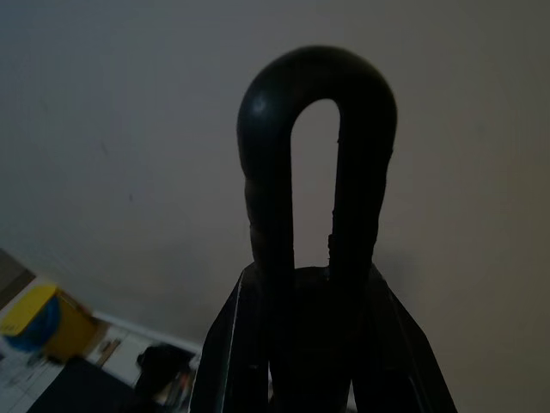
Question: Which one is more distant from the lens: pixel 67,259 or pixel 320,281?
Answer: Pixel 67,259

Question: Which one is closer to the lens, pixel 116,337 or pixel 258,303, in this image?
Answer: Pixel 258,303

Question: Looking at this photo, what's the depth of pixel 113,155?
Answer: 469 mm

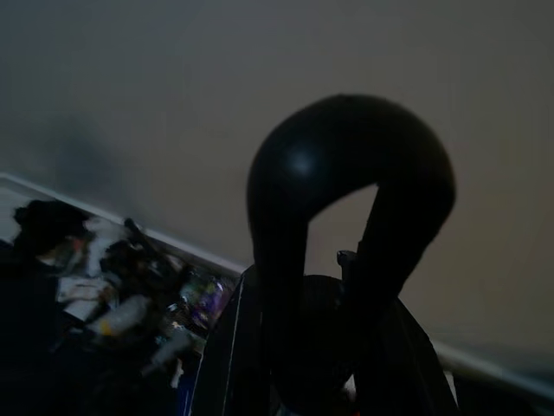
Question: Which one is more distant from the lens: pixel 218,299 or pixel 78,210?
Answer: Pixel 78,210

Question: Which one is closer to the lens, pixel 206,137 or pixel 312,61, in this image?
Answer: Pixel 312,61

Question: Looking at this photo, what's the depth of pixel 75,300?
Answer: 767 mm

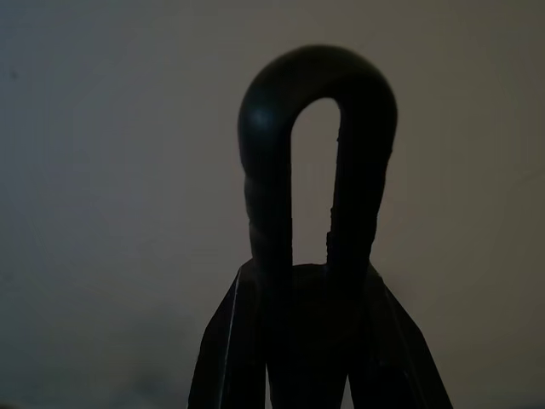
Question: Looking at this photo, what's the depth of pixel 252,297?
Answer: 74 mm

